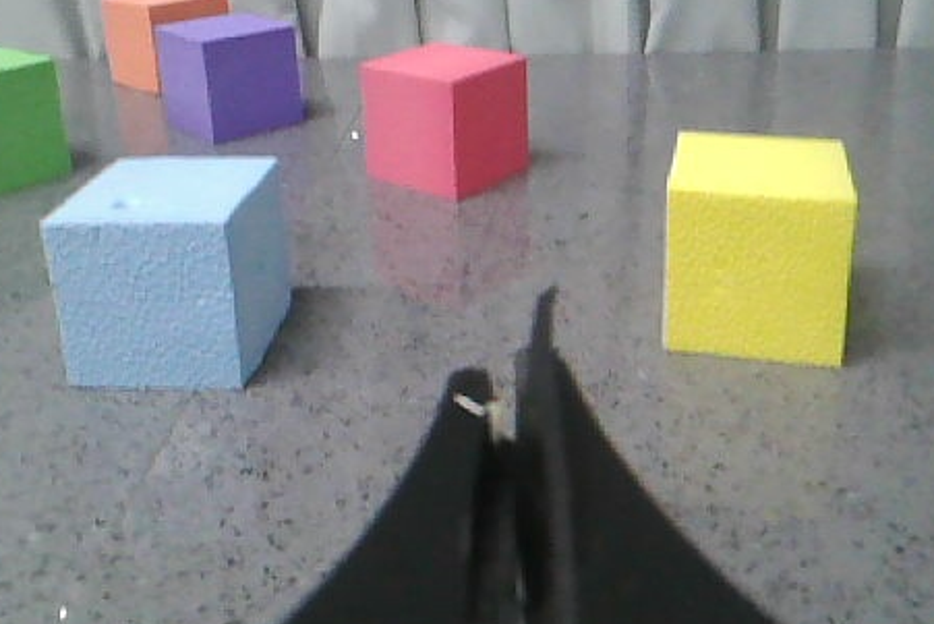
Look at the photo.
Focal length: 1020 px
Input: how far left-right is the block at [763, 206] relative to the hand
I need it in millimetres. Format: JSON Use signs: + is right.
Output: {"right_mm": 83}
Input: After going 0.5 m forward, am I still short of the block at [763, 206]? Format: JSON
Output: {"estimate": false}
